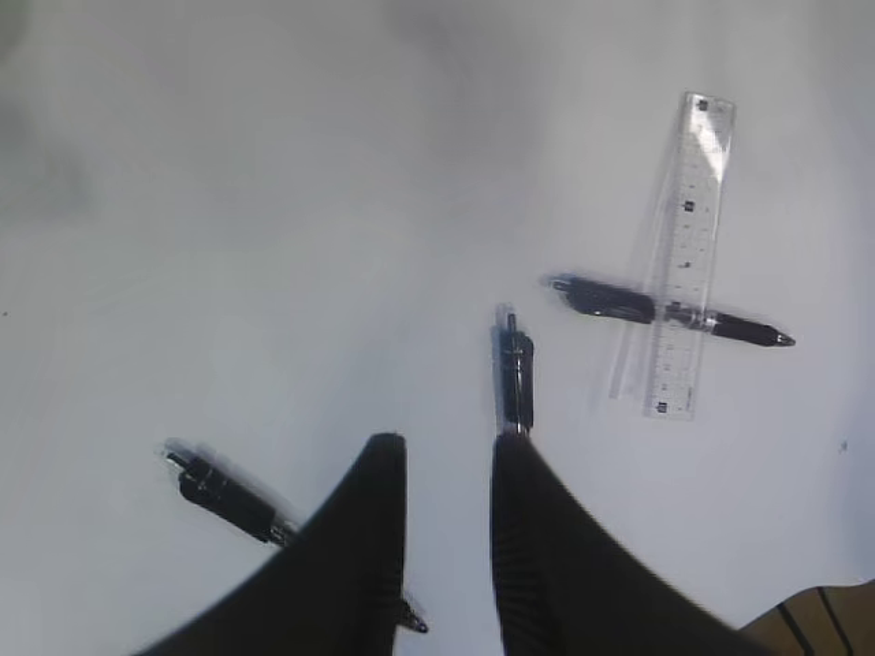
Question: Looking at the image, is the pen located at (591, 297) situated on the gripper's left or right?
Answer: right

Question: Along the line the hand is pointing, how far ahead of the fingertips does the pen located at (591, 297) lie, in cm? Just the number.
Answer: 19.9

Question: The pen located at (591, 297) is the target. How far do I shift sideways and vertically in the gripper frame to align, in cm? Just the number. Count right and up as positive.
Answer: [6.9, -3.8]

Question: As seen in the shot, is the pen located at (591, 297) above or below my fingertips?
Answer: above

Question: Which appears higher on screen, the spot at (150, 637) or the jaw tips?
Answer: the jaw tips

